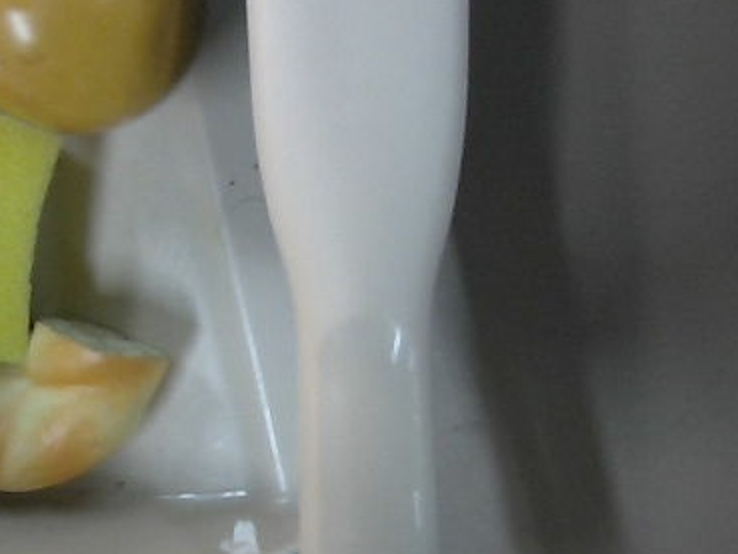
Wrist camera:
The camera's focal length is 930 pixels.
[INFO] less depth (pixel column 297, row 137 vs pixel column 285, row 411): pixel column 297, row 137
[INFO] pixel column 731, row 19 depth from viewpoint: 21.1 cm
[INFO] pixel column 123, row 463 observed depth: 23.6 cm
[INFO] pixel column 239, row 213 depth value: 22.6 cm
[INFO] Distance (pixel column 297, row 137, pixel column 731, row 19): 10.9 cm
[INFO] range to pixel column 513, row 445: 23.4 cm
